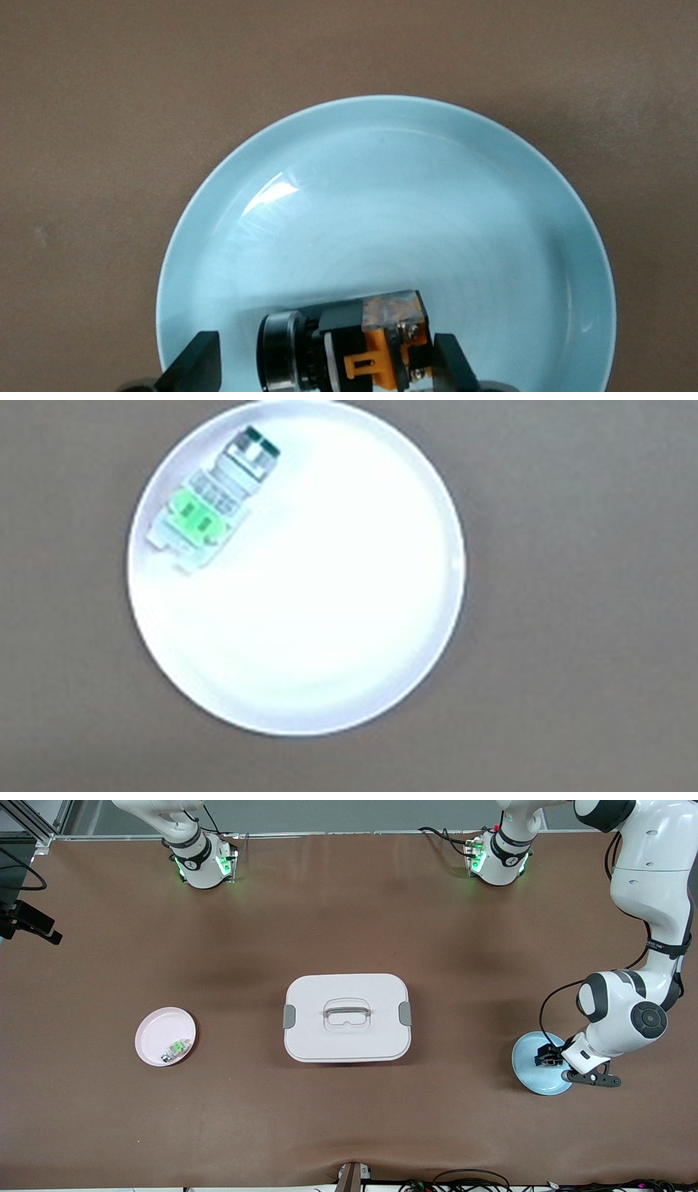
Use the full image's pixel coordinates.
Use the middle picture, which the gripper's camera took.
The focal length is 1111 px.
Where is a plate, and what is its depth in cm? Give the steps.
Location: (350, 615)
Edges: (127, 567), (467, 567)
Span in pixels = 467 − 127 = 340 px
Real span ≈ 18.8 cm
Distance = focal length × real span ÷ span in pixels = 1111 × 18.8 ÷ 340 = 61.4 cm
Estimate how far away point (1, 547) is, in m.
0.624
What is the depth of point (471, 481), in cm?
61.6
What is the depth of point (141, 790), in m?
0.638
